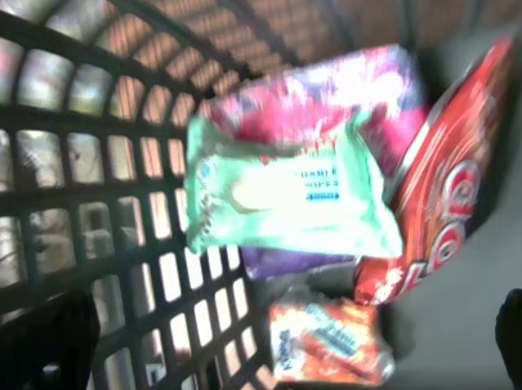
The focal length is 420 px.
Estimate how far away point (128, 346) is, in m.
0.200
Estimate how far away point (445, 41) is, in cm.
26.2
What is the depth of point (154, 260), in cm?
22.5
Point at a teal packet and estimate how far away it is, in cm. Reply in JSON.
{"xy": [276, 197], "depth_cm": 21.8}
